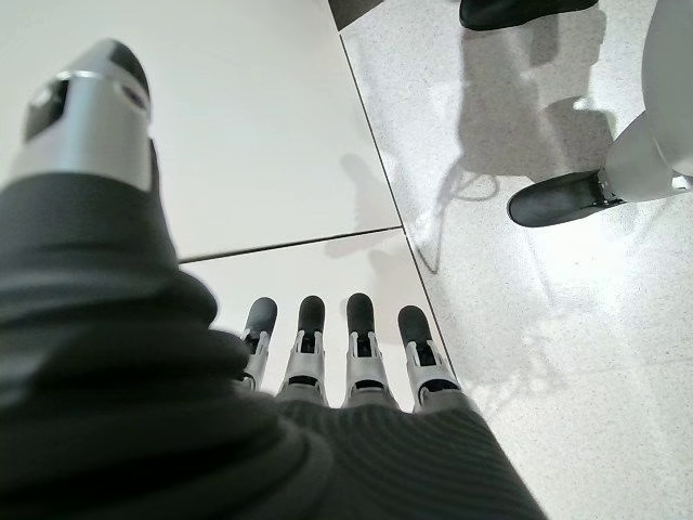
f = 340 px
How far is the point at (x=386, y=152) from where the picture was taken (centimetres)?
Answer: 59.5 centimetres
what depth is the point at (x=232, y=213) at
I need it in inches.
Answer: 7.8 inches
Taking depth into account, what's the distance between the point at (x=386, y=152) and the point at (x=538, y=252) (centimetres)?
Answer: 28.5 centimetres
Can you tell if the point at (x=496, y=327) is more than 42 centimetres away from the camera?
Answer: yes
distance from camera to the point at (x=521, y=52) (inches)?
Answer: 19.8 inches
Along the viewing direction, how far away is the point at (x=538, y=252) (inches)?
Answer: 20.5 inches
